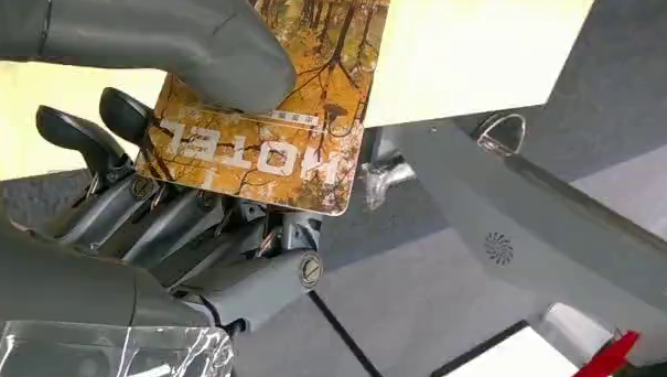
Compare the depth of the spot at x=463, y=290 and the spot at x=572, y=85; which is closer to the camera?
The spot at x=572, y=85
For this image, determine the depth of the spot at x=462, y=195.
~1.39 m
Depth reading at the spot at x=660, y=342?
~1.06 m
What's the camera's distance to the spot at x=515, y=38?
~0.43 m
